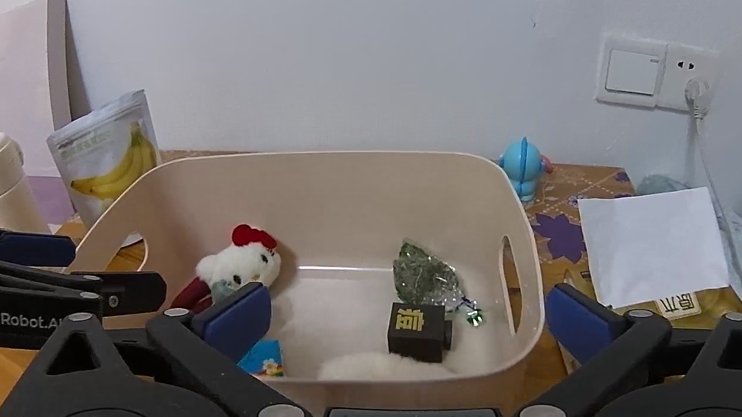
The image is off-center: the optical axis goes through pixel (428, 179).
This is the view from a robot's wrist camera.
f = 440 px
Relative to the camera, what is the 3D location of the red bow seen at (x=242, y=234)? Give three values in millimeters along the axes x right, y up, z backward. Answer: (-142, -41, -345)
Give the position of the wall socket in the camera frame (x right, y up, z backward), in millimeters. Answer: (344, 153, -468)
